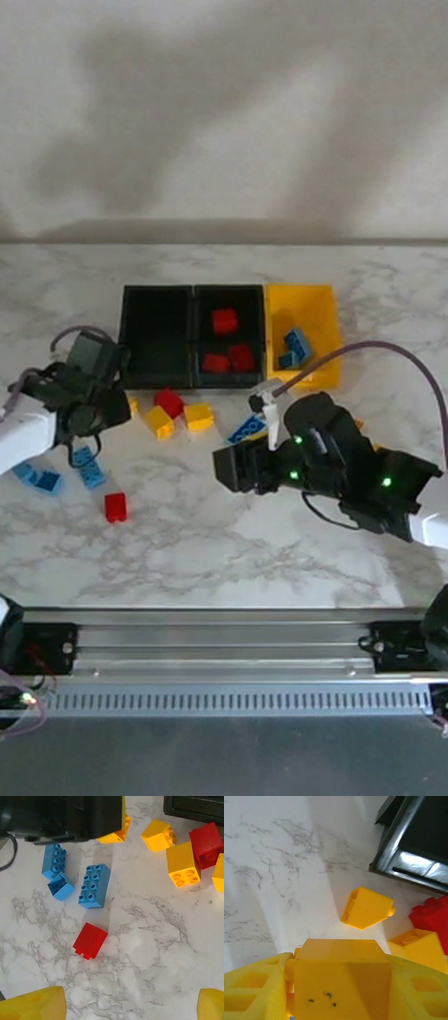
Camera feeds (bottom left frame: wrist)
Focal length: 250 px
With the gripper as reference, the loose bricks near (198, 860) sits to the right.
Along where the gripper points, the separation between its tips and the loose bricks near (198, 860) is 21.5 cm.
